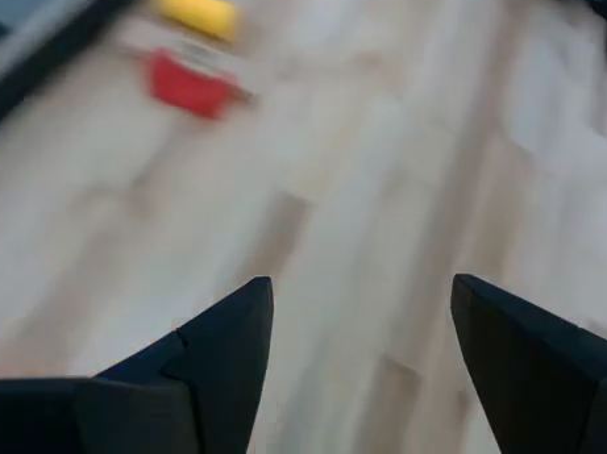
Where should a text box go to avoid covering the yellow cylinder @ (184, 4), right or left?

right

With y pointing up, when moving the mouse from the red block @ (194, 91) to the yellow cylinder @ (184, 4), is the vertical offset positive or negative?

positive

